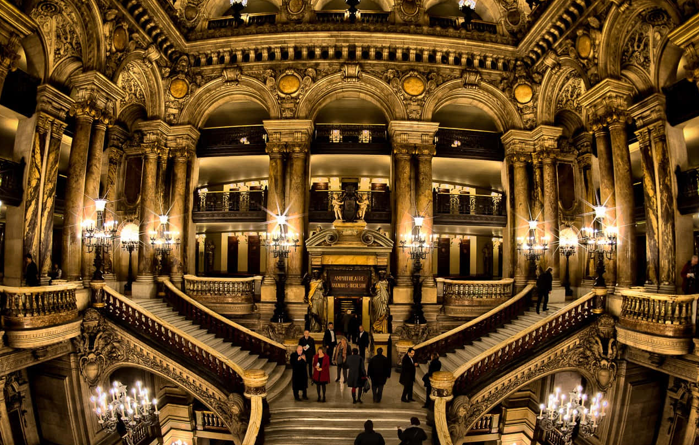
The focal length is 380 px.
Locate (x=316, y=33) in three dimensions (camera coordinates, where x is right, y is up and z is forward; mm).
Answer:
(-1327, 7602, 15943)

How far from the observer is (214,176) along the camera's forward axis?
827 inches

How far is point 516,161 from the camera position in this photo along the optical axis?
16.6 meters

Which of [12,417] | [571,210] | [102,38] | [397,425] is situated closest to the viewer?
[397,425]

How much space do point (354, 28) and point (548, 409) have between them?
15.2 meters

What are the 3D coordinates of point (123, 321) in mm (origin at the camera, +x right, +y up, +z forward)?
(-6675, -2963, 11319)

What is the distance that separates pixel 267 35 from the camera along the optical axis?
16.1 metres

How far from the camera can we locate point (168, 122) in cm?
1675

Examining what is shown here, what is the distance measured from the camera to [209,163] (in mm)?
18955

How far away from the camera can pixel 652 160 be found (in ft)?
37.7

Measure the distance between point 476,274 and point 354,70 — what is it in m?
13.0

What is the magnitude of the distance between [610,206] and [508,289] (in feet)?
15.4

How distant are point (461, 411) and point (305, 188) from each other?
34.0 feet

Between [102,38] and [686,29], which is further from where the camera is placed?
[102,38]

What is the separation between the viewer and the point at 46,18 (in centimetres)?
1143

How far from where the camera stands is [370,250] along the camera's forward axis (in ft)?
45.1

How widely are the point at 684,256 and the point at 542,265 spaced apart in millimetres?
4938

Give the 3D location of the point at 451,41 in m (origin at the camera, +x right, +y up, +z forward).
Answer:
(4.26, 7.45, 16.21)

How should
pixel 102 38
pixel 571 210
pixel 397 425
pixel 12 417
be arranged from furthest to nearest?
pixel 571 210 > pixel 102 38 > pixel 12 417 > pixel 397 425

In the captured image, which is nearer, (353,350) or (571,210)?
(353,350)

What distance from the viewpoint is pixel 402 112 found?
53.7ft

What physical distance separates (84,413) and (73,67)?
10.6 metres

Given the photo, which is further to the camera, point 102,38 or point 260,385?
point 102,38
